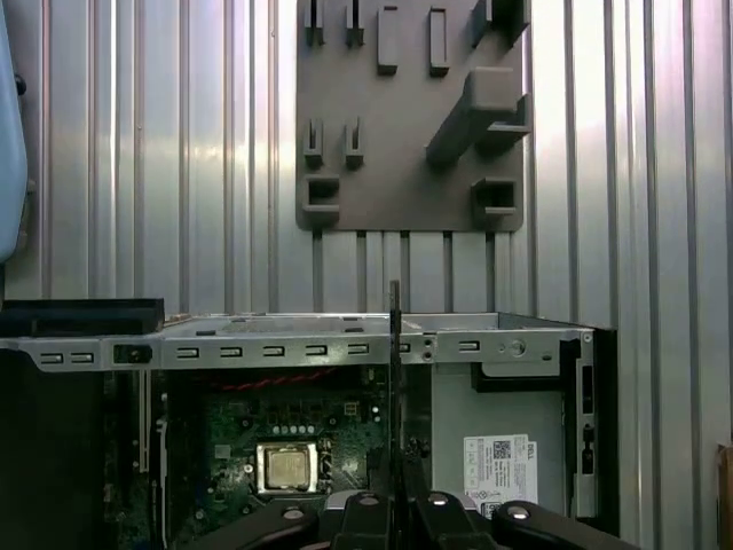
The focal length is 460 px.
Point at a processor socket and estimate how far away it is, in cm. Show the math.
Location: (286, 464)
Endpoints: (257, 468), (317, 468)
Size in the image = 317 - 257 = 60 px
Actual size ≈ 5.1 cm
Depth = focal length × actual size / size in the image = 460 × 5.1 / 60 = 39.1 cm
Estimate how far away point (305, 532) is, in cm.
10.0
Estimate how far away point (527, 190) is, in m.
0.420
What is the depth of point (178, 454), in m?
0.331
